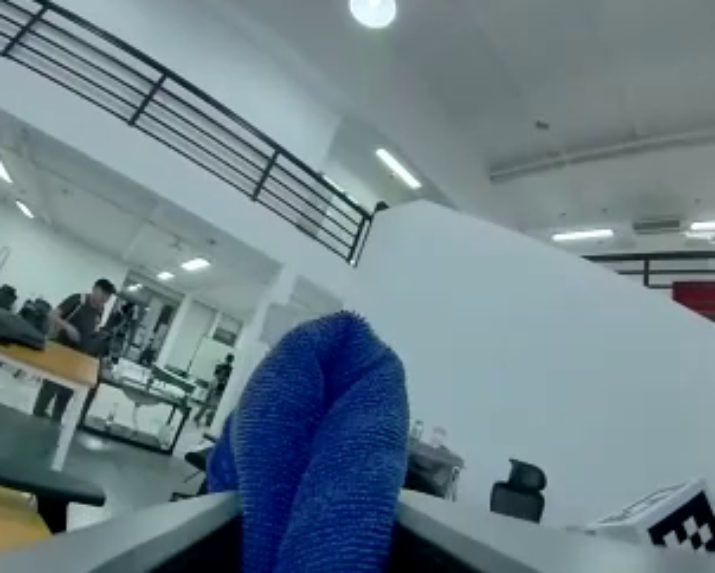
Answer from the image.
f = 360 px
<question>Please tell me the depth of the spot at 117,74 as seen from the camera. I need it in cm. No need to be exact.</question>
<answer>I'd estimate 291 centimeters.</answer>
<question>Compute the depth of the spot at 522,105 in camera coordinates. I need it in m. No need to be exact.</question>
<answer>About 4.79 meters.</answer>
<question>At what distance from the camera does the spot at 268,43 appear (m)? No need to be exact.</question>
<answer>Close to 3.96 meters.</answer>
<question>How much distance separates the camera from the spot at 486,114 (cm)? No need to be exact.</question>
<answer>Looks like 521 centimeters.</answer>
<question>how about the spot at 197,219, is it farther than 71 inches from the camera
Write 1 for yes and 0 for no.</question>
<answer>1</answer>
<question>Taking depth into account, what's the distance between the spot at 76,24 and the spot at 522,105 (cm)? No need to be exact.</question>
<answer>Estimated: 560 centimeters.</answer>
